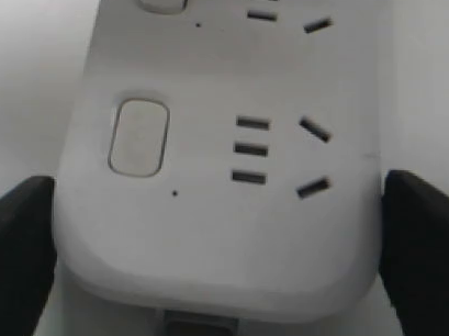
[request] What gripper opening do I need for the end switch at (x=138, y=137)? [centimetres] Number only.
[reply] 1.1
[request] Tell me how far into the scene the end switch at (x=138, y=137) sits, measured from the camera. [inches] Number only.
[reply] 4.6
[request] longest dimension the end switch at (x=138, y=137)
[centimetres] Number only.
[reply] 1.7
